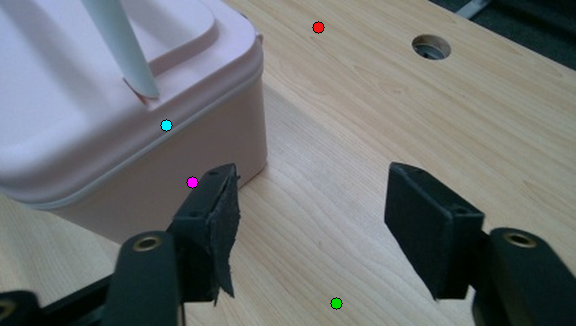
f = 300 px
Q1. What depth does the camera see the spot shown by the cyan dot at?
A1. 16.1 cm.

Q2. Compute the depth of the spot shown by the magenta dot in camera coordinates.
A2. 21.6 cm.

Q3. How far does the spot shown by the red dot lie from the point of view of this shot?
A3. 40.5 cm.

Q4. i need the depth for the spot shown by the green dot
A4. 23.7 cm.

